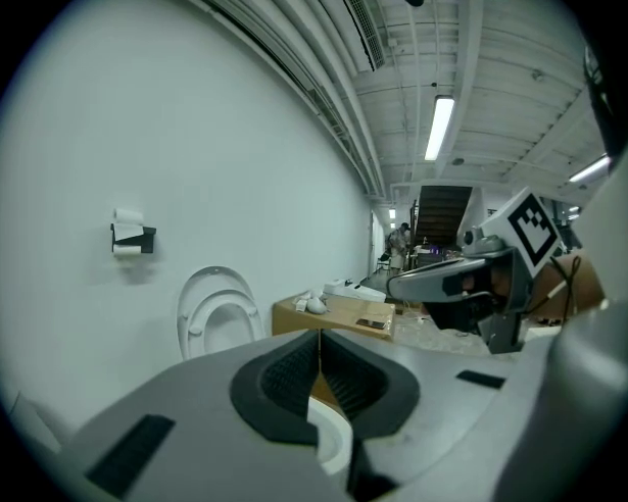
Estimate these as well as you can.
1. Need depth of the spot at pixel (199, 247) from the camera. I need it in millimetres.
639 millimetres
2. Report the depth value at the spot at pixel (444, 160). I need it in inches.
76.1 inches
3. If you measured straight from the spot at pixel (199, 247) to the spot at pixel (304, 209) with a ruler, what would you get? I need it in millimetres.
957 millimetres
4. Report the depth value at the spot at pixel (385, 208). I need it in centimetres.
462.1 centimetres
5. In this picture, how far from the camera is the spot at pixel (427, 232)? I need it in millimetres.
3792 millimetres
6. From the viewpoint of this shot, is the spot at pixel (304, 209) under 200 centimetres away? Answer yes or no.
yes
